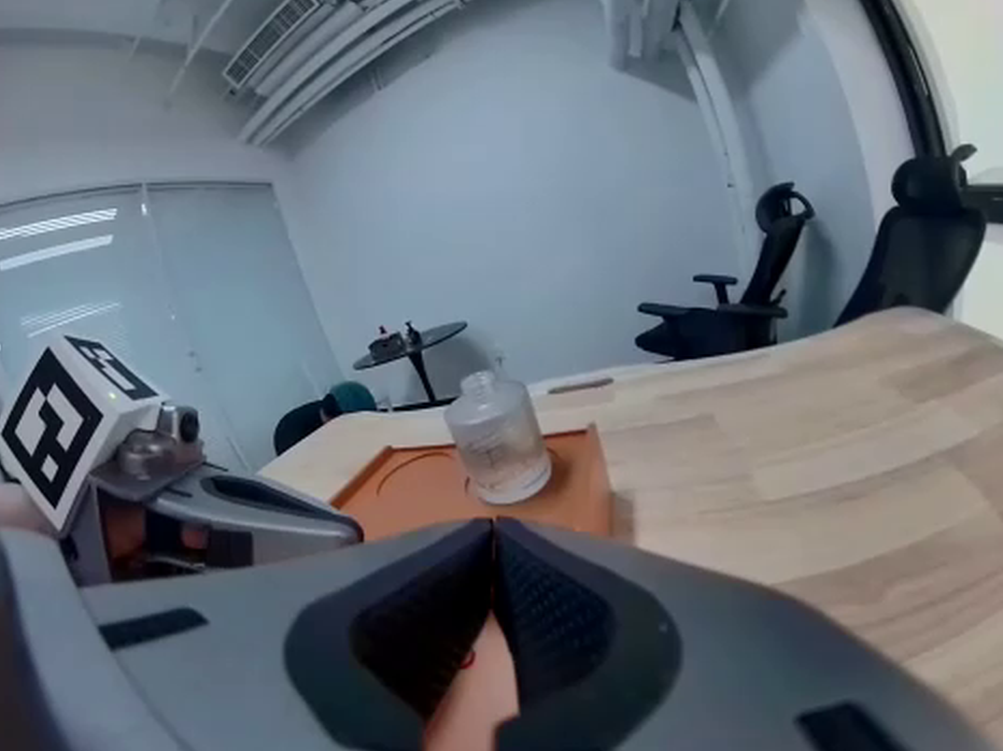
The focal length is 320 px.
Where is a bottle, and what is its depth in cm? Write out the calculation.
Pixel: (498, 433)
Edge pixels: (458, 450), (537, 424)
Size in pixels = sqrt((537 - 458)^2 + (450 - 424)^2) = 83 px
True size: about 6.2 cm
Depth = focal length * true size / size in pixels = 320 * 6.2 / 83 = 23.9 cm
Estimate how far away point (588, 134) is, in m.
1.691
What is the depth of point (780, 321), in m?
1.335
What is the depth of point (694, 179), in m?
1.581
